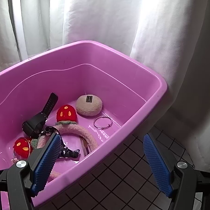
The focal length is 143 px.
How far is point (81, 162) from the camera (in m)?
0.135
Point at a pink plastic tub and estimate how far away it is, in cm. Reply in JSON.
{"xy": [156, 83], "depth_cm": 25.3}
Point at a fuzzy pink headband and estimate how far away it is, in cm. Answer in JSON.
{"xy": [83, 132], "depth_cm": 33.8}
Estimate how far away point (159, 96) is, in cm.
21.7
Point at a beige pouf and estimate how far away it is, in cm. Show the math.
Location: (89, 105)
Opposite edges: (75, 105), (102, 105)
Apparent size = 102 - 75 = 27 px
Real size: about 7.8 cm
Distance = focal length * real size / apparent size = 143 * 7.8 / 27 = 41.3 cm
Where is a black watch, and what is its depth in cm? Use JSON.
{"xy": [39, 120], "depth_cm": 31.6}
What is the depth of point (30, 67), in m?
0.278
